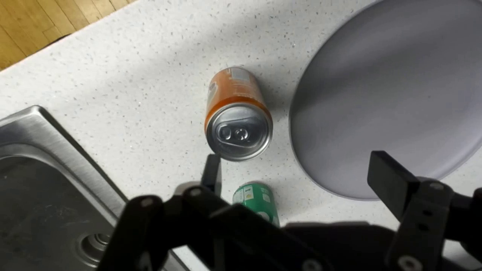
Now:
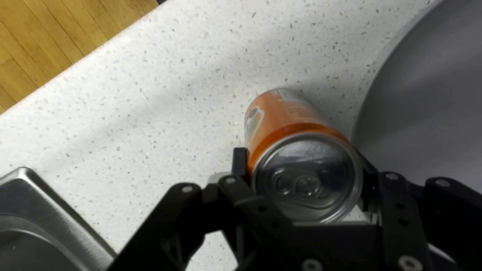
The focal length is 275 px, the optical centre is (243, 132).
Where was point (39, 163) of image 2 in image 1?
[50, 103]
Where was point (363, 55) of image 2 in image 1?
[305, 44]
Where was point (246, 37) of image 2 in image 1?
[221, 21]
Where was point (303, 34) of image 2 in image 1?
[263, 24]
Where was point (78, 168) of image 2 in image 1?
[83, 110]
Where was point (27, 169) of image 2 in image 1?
[39, 107]
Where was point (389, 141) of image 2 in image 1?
[317, 107]
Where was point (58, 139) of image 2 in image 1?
[67, 85]
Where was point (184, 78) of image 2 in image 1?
[172, 47]
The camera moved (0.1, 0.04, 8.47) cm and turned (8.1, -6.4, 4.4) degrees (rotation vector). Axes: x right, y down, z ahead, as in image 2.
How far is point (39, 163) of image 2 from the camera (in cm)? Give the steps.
Same point in image 1: (50, 103)
Lens distortion: small
Corrected for the turn = (50, 103) rotated by (-8.1, 6.4, -4.4) degrees = (93, 155)
Shift in x = 93 − 39 = 54 px
Pixels from centre = 93 − 243 = -150 px
Depth = (focal length × move right − pixels from centre × move ahead) ÷ shift = (275 × 0.1 − (-150) × 8.47) ÷ 54 = (27.5 − (-1270.5)) ÷ 54 = 1298 ÷ 54 = 24.0 cm
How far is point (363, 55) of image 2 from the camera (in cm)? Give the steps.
Same point in image 1: (305, 44)
Lens distortion: small
Corrected for the turn = (305, 44) rotated by (-8.1, 6.4, -4.4) degrees = (330, 78)
Shift in x = 330 − 363 = -33 px
Pixels from centre = 330 − 243 = 87 px
Depth = (focal length × move right − pixels from centre × move ahead) ÷ shift = (275 × 0.1 − 87 × 8.47) ÷ (-33) = (27.5 − 736.89) ÷ (-33) = -709.39 ÷ (-33) = 21.5 cm
